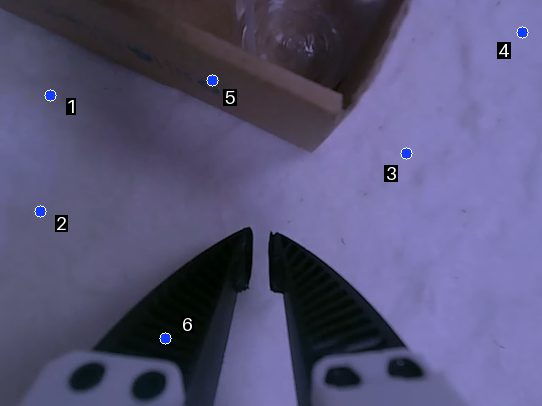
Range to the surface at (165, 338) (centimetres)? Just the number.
8.7
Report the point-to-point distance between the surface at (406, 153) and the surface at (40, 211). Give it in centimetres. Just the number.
13.5
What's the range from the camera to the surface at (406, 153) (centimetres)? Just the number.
14.1
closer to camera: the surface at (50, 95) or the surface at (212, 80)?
surface at (212, 80)
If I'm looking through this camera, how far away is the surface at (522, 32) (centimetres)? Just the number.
14.7
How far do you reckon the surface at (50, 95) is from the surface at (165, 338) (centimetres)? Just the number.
10.8
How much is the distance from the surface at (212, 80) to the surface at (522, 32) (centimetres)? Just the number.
12.3
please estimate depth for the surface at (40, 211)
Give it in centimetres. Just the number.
14.0
